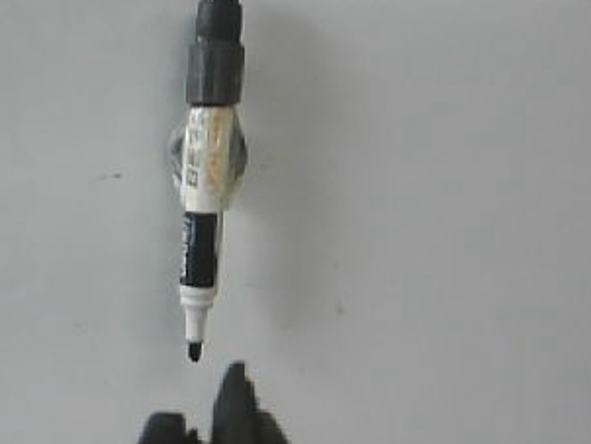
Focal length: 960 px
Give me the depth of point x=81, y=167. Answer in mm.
Approx. 364 mm.
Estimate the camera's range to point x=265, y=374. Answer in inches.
Approx. 15.2 in.
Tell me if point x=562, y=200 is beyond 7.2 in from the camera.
Yes.
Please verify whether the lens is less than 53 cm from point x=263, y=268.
Yes.
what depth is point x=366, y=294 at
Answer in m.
Approx. 0.385 m.
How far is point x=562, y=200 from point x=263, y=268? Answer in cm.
Approx. 11.9 cm.
